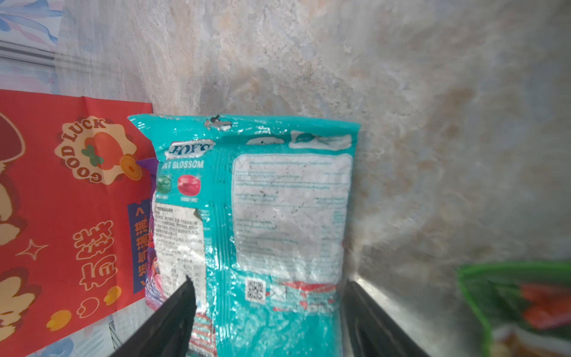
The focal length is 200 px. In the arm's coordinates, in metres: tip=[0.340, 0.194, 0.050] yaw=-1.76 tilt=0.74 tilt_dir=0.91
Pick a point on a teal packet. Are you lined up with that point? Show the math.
Teal packet: pixel (278, 201)
Spot straight below the gripper: (268, 293)
Offset right in the image ≈ 0.005 m
Offset up in the image ≈ 0.043 m
Image right, in the arm's axes = (cos(yaw), sin(yaw)) = (cos(-1.76), sin(-1.76)) = (-0.188, -0.982)
Image up, in the arm's axes = (-sin(yaw), cos(yaw)) = (0.982, -0.188)
Move = offset right × image right + offset up × image up = 0.005 × (-0.188, -0.982) + 0.043 × (0.982, -0.188) = (0.041, -0.013) m
New position = tip + move = (0.340, 0.194) + (0.041, -0.013) = (0.381, 0.181) m
Distance to move = √(0.041² + (-0.013)²) = 0.043 m
Lined up (within 0.02 m)? 0.043 ≥ 0.02, so no
